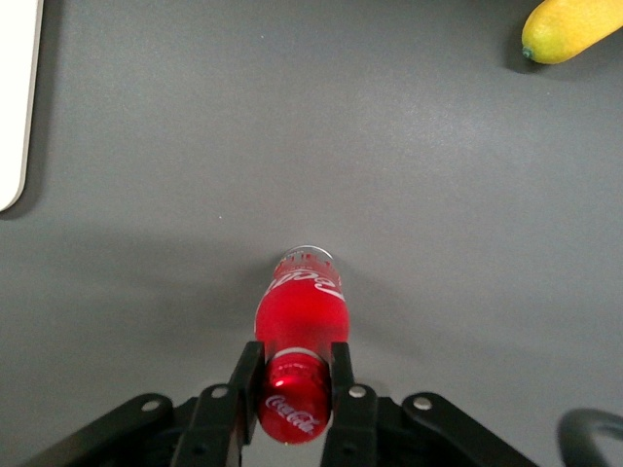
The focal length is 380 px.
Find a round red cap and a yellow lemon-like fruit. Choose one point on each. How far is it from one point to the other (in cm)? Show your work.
Round red cap: at (295, 401), depth ≈ 12.5 cm
Yellow lemon-like fruit: at (561, 28), depth ≈ 25.2 cm
Difference across the image ≈ 26.1 cm
Depth difference = 25.2 - 12.5 = 12.7 cm
Straight-line distance = √(difference across the image² + depth difference²) = √(26.1² + 12.7²) = 29.0 cm
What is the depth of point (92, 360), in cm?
31.5
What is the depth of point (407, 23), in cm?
28.4
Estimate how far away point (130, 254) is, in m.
0.303
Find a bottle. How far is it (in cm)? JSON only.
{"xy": [302, 316], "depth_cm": 16.9}
